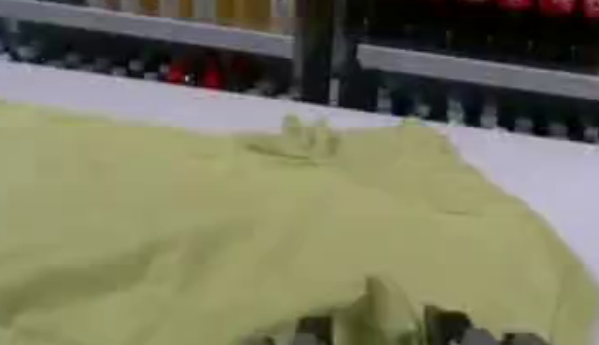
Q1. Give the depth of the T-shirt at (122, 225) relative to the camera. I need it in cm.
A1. Around 35.9 centimetres.

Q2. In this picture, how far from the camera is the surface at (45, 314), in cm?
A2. 29.3 centimetres.

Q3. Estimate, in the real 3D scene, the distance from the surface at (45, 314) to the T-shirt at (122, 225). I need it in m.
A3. It's about 0.078 metres.

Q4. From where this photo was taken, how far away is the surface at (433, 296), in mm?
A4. Roughly 309 millimetres.

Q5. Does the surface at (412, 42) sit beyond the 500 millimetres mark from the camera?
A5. yes

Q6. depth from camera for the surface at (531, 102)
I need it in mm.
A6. 1150 millimetres or so.

